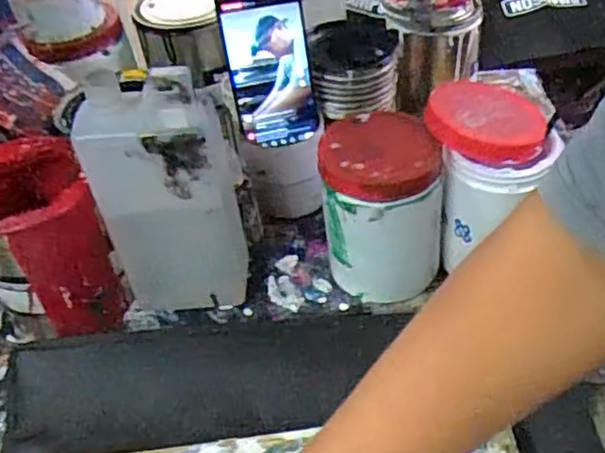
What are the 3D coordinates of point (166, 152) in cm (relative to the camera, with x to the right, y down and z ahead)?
(-9.6, -5.4, 47.5)

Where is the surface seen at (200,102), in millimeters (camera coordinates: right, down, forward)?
(-74, -92, 483)

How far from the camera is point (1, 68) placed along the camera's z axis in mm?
611

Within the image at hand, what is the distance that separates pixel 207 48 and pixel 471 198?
0.361 m

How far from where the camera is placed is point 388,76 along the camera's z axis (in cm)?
65.2

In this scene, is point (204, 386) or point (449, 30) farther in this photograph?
point (449, 30)

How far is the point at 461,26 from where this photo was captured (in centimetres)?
68.9

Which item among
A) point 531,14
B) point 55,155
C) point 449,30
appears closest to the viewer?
point 55,155

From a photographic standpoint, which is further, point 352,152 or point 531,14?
point 531,14

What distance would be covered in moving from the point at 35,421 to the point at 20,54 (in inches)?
12.98

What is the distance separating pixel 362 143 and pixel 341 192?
0.049 m

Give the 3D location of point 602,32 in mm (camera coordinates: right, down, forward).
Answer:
(1005, -652, 2041)

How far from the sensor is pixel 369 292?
573 mm

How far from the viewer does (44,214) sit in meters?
0.492

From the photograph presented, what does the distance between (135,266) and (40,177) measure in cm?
10.9

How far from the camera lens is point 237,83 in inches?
23.95

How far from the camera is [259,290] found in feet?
1.996

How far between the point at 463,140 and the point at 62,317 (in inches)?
14.05

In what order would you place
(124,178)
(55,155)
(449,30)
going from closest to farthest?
(124,178), (55,155), (449,30)

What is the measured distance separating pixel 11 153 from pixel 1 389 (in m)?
0.198

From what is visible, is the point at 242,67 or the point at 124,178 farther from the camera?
the point at 242,67

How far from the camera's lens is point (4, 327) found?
61.0cm

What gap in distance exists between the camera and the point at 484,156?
19.87 inches
